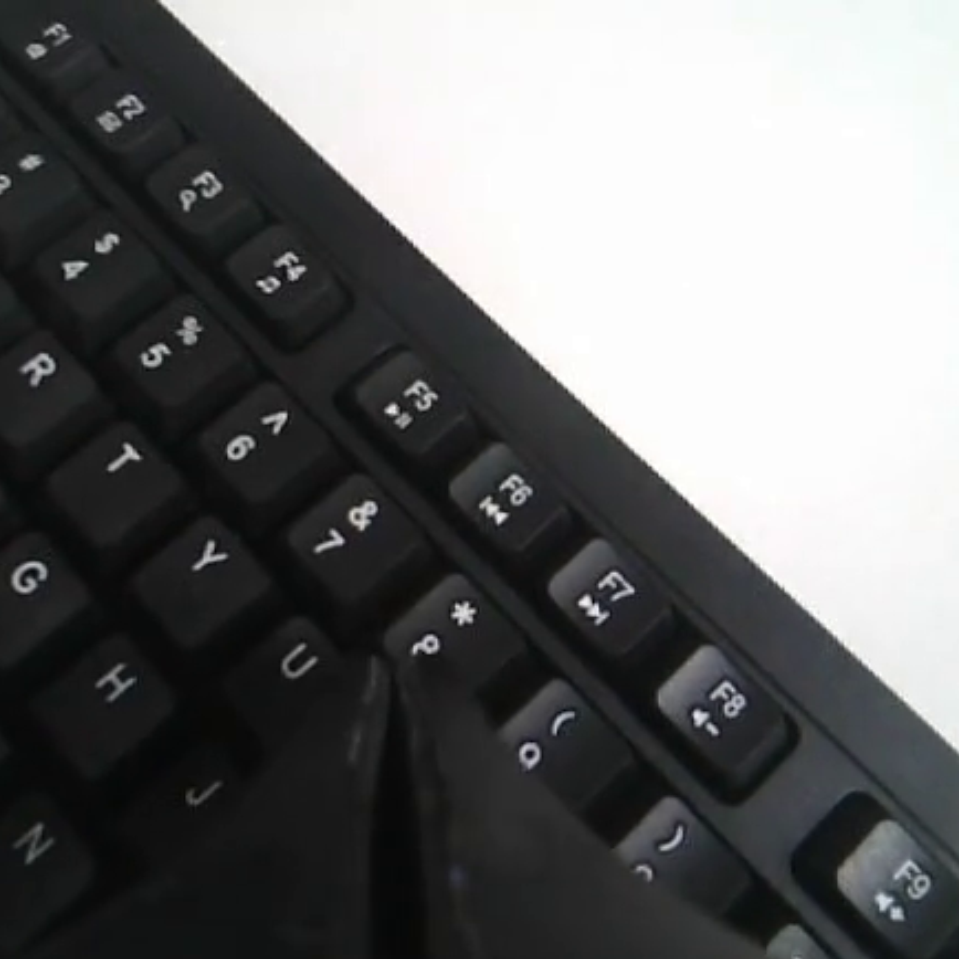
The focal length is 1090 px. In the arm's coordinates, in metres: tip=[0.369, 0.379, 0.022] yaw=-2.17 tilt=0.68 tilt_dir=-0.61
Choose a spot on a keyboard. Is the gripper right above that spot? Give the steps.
Keyboard: at (85, 425)
Spot straight below the gripper: (385, 799)
Offset right in the picture ≈ -0.042 m
Offset up in the picture ≈ 0.050 m
Picture right, in the arm's axes = (cos(yaw), sin(yaw)) = (cos(-2.17), sin(-2.17)) = (-0.564, -0.826)
Picture up, in the arm's axes = (-sin(yaw), cos(yaw)) = (0.826, -0.564)
Move = offset right × picture right + offset up × picture up = -0.042 × (-0.564, -0.826) + 0.050 × (0.826, -0.564) = (0.065, 0.006) m
Goal = tip + move = (0.369, 0.379) + (0.065, 0.006) = (0.434, 0.385) m
Distance to move = √(0.065² + 0.006²) = 0.065 m
Lined up (within 0.02 m)? 0.065 ≥ 0.02, so no
